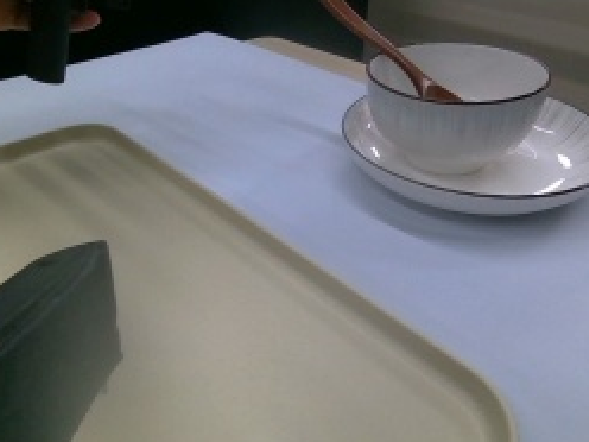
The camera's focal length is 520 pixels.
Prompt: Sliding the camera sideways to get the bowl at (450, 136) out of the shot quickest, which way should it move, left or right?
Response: left

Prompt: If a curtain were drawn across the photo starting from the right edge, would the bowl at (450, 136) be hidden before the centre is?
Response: yes

